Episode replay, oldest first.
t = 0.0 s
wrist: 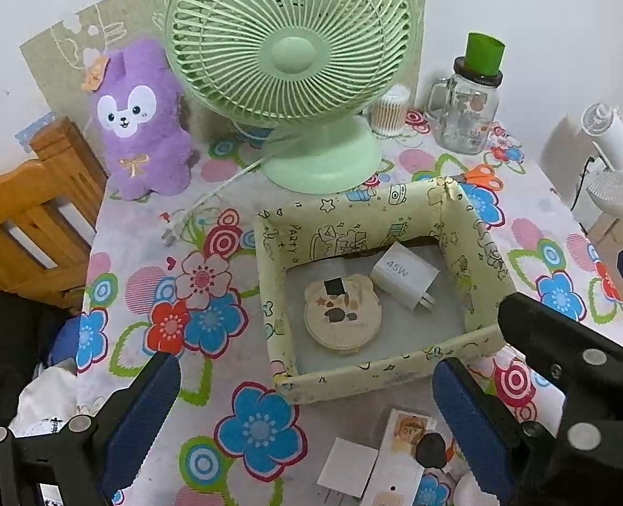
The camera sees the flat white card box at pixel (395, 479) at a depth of 22 cm.
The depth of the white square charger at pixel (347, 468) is 23 cm.
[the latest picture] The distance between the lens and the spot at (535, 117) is 60 cm.
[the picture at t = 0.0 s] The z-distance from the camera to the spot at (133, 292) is 36 cm.
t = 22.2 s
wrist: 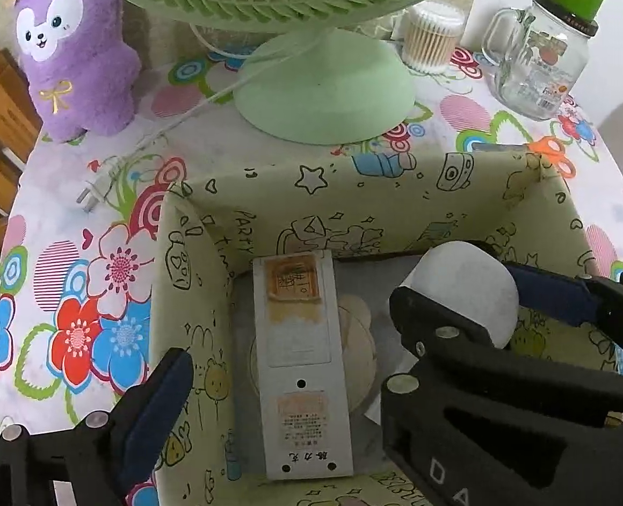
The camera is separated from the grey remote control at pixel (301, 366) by 16 cm.
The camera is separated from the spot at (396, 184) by 14 cm.
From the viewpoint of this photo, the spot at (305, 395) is 15 cm away.
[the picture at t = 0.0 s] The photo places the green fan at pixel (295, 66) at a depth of 24 cm.
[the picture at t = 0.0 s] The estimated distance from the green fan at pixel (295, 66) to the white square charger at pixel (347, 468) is 33 cm.
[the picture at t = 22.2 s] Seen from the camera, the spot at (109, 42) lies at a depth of 21 cm.
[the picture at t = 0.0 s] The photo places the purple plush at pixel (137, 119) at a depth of 36 cm.
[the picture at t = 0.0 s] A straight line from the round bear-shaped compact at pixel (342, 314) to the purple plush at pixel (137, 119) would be 34 cm long.
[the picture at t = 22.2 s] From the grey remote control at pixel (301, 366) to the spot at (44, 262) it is 25 cm.
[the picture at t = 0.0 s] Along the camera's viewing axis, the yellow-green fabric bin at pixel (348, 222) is 31 cm out.
